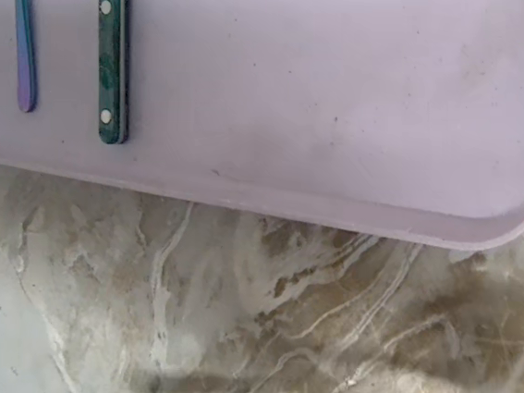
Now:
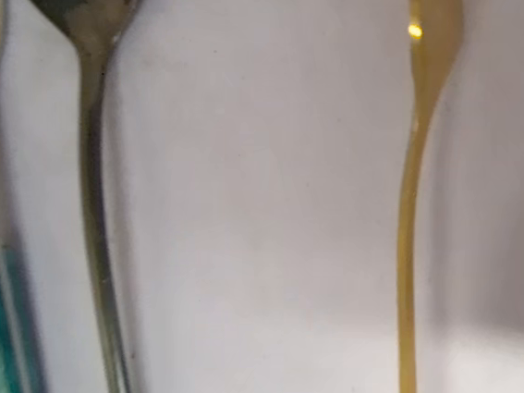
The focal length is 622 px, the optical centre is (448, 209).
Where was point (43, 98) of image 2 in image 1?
out of view
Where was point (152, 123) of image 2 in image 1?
out of view
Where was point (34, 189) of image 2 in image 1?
out of view
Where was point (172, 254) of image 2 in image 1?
out of view
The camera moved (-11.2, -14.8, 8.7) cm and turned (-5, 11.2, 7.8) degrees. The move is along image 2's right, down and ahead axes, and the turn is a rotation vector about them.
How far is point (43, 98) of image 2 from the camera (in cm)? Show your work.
Same point in image 1: out of view, so can't triangulate
Depth ≈ 14.0 cm
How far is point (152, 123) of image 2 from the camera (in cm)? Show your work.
Same point in image 1: out of view, so can't triangulate
Depth ≈ 13.6 cm
